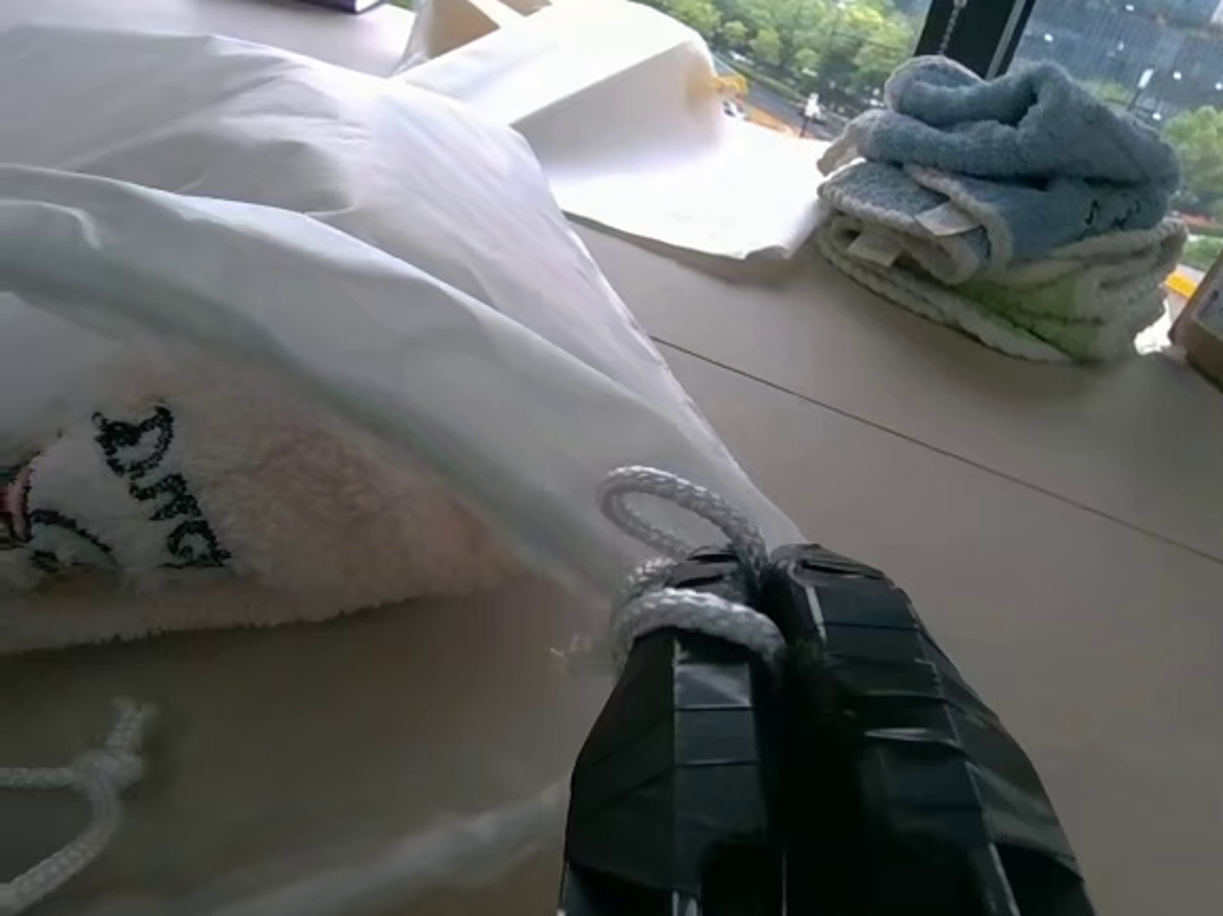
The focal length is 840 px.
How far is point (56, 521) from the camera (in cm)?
12.0
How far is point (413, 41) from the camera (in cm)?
46.0
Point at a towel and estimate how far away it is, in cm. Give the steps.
Location: (999, 172)
Opposite edges: (933, 273), (1069, 77)
Size in the image = √((1069 - 933)² + (273 - 77)²) = 239 px
True size ≈ 9.0 cm
Depth = focal length · true size / size in the image = 840 · 9.0 / 239 = 31.6 cm
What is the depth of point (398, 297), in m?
0.098
